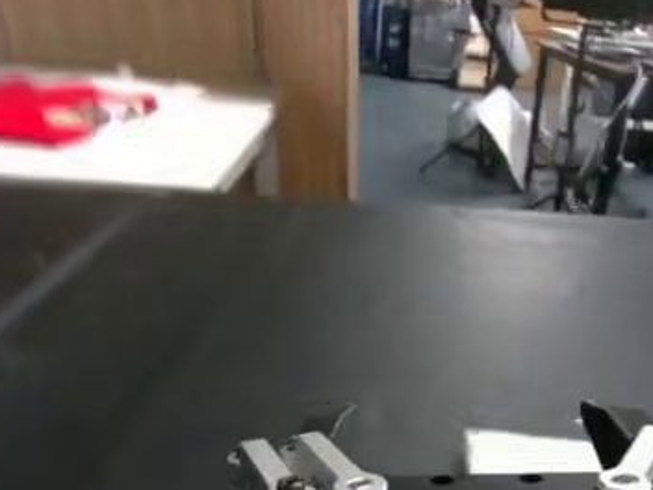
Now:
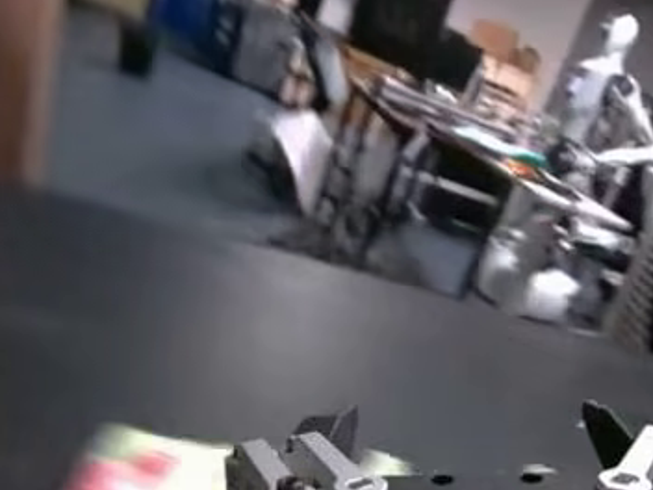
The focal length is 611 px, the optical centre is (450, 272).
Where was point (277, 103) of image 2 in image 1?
[456, 89]
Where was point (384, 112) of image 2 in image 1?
[593, 66]
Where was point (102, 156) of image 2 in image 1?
hidden
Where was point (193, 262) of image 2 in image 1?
[608, 245]
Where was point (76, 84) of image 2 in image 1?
hidden
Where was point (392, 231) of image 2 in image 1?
[607, 186]
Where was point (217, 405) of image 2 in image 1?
out of view
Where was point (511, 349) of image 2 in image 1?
out of view
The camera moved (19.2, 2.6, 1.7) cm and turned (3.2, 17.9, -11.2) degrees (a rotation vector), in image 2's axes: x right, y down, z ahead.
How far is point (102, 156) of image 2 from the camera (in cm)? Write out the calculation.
Same point in image 1: hidden, so can't triangulate
Depth by eye ≈ 290.5 cm
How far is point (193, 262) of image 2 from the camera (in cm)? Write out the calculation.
Same point in image 1: (608, 245)
Lens distortion: small
With the camera's turn undone = (608, 245) rotated by (-3.2, -17.9, 11.2) degrees = (414, 291)
Shift in x = 414 - 193 = 221 px
Pixels from centre = 414 - 450 = -36 px
Depth = (focal length * move right - pixels from centre * move ahead) / shift = (611 * 19.2 - (-36) * 1.7) / 221 = (11731.2 - (-61.2)) / 221 = 11792.4 / 221 = 53.4 cm
